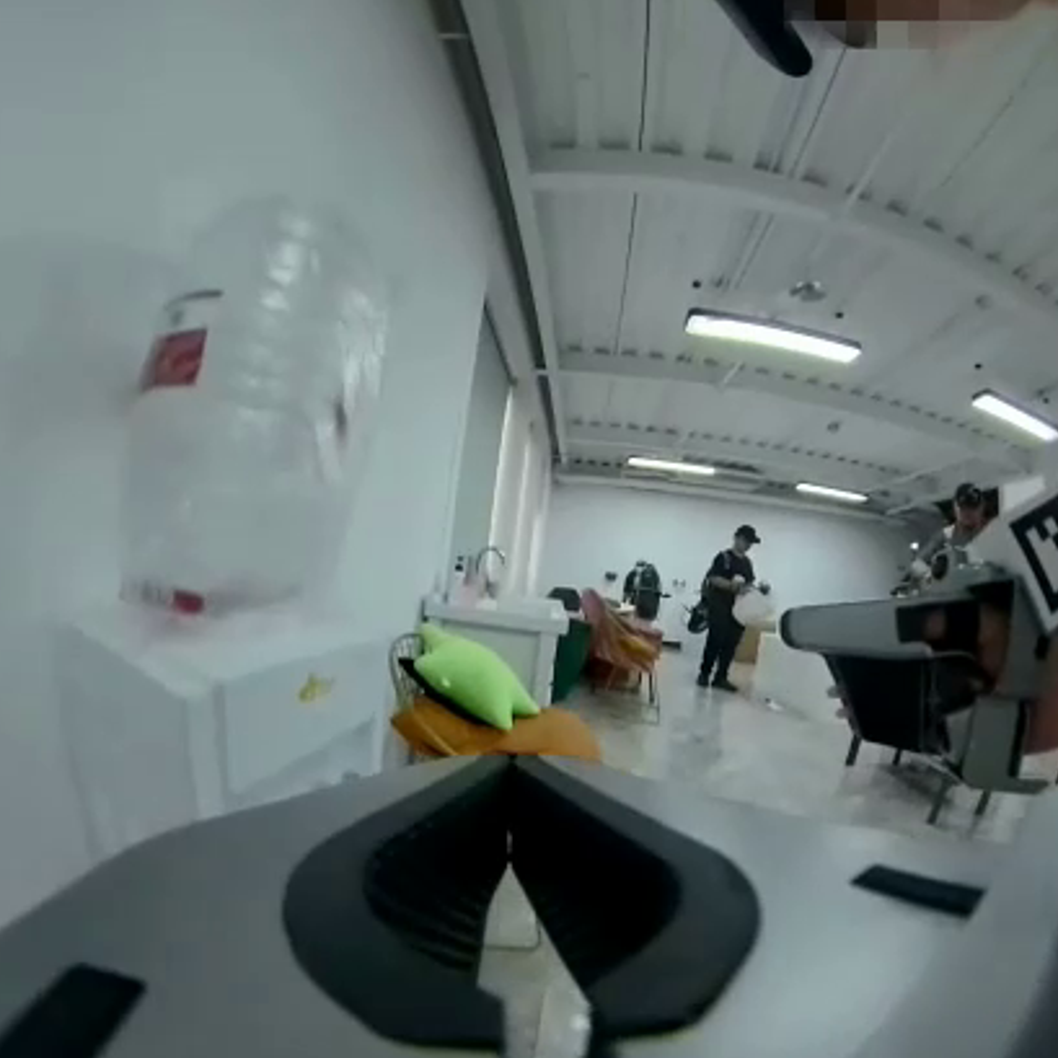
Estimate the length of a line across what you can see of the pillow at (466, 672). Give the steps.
Real size: about 33.1 cm
Edge pixels: (425, 645), (531, 715)
Size in pixels = sqrt((531 - 425)^2 + (715 - 645)^2) = 127 px
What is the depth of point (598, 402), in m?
4.05
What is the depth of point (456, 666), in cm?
91.8
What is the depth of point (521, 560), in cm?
404.2
